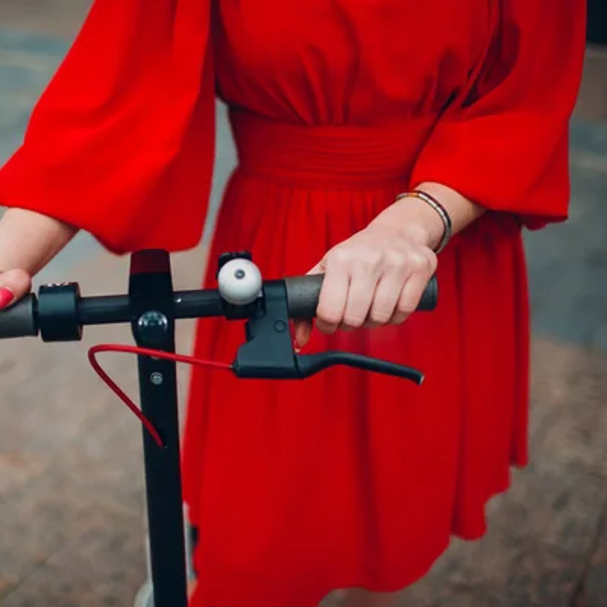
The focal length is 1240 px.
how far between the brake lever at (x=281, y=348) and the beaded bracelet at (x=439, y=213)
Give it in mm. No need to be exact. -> Approx. 292 millimeters.
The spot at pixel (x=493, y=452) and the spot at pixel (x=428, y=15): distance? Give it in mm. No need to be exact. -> Approx. 553 millimeters.
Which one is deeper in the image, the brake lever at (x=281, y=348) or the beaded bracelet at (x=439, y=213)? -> The beaded bracelet.
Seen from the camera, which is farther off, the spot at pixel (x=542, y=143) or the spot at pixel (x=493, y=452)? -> The spot at pixel (x=493, y=452).
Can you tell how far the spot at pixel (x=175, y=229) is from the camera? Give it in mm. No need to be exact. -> Approx. 1191 millimeters.
